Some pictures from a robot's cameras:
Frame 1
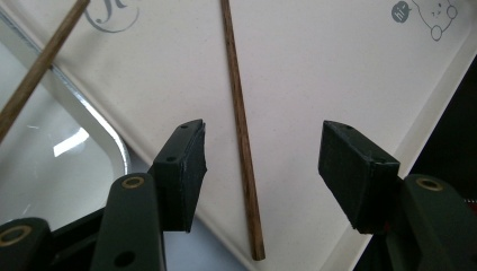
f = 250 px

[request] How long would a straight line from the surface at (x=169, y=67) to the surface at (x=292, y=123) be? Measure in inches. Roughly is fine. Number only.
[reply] 3
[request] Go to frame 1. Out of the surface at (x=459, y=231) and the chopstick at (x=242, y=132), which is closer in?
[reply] surface at (x=459, y=231)
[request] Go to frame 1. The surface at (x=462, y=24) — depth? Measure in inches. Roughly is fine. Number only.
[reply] 11
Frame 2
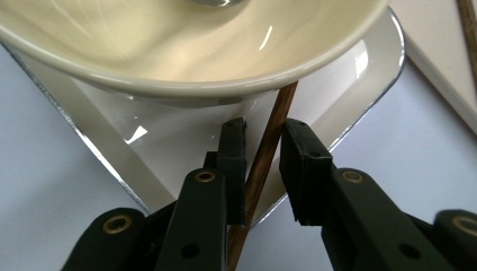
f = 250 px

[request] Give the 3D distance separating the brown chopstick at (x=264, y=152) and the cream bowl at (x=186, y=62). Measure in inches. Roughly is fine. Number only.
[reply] 2
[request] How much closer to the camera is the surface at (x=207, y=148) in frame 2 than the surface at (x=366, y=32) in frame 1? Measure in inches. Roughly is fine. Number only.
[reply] 4
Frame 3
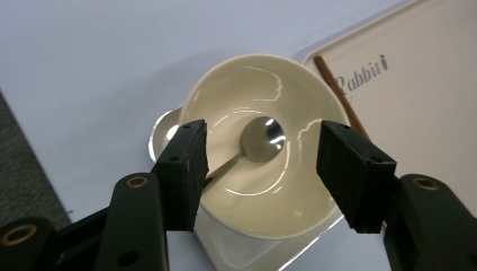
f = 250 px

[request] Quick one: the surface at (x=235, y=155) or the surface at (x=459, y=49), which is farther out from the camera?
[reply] surface at (x=459, y=49)
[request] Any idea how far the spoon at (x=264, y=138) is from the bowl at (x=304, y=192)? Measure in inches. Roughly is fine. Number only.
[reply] 2
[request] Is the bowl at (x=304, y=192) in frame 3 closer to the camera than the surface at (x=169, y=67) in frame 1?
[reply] no
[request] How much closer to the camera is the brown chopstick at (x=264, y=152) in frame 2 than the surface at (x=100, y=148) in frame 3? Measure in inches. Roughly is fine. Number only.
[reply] 4
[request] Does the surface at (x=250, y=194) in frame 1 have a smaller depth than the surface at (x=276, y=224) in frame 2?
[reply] no
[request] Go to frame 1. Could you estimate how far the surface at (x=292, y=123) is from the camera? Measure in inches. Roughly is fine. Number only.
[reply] 7
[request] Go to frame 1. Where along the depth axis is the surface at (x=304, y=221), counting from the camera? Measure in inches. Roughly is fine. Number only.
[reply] 6
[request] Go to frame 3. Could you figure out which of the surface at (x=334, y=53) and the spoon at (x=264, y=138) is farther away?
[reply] surface at (x=334, y=53)
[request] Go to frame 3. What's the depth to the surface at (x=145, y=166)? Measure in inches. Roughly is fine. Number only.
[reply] 8
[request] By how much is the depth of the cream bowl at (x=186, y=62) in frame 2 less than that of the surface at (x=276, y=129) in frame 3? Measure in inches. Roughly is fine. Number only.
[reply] 4
